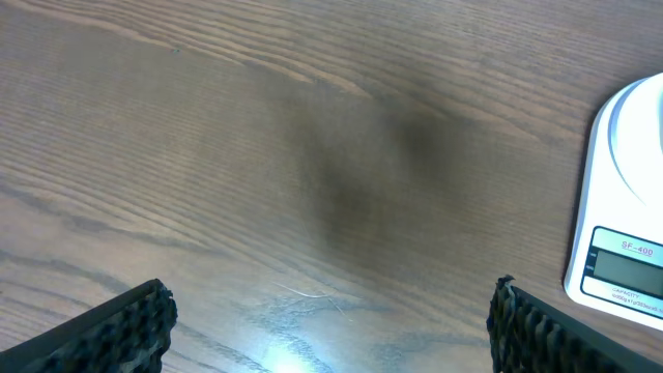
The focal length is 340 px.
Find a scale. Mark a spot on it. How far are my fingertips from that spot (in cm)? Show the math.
Where the fingertips would meet: at (331, 306), depth ≈ 9.5 cm
Scale: at (613, 281), depth ≈ 25.8 cm
Ahead = object depth - fingertip depth = 25.8 - 9.5 = 16.3 cm
Right of the fingertips ≈ 21.7 cm
Down from the fingertips ≈ 3.9 cm
Straight-line distance = √(ahead² + right² + down²) = √(16.3² + 21.7² + 3.9²) = 27.4 cm
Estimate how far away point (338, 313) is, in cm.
27.6
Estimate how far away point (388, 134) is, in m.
0.32
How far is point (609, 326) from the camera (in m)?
0.26
